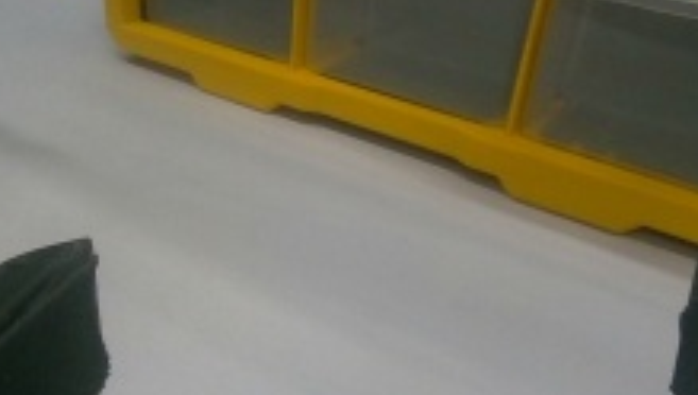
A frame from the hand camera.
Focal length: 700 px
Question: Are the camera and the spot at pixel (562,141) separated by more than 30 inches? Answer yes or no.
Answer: no

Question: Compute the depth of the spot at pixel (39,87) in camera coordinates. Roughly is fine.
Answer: around 0.39 metres

